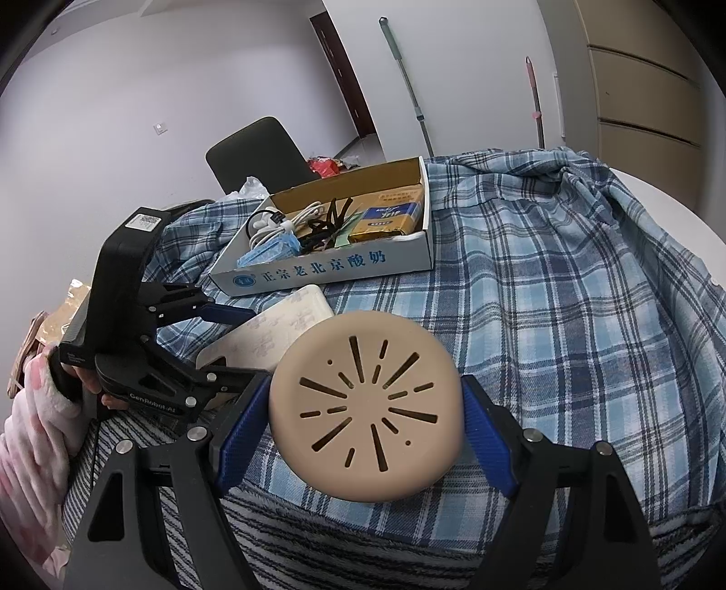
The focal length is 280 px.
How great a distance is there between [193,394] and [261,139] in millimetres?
1092

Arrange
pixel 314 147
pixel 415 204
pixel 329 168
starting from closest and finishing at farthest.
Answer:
pixel 415 204, pixel 329 168, pixel 314 147

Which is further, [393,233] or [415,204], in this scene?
[415,204]

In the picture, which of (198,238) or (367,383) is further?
(198,238)

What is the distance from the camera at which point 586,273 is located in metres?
0.169

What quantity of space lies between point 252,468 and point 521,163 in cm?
38.4

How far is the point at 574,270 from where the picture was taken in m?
0.178

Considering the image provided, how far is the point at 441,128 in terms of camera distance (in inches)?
43.45

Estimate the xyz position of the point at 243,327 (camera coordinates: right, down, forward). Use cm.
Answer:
(-11.1, 2.3, 24.5)

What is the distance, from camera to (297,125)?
8.194ft

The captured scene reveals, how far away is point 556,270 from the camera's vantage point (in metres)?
0.185

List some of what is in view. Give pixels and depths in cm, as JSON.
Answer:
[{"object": "box", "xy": [327, 267], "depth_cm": 24.5}, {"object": "slotted disc", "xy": [365, 406], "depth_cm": 10.0}]

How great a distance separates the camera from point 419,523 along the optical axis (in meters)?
0.108

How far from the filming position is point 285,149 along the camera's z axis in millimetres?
1010

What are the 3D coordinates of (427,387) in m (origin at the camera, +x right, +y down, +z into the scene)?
(0.025, 0.033, 0.102)

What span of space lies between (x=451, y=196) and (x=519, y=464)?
30.3 centimetres

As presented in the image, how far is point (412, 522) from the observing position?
0.109 meters

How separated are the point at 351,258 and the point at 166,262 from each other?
37.4cm
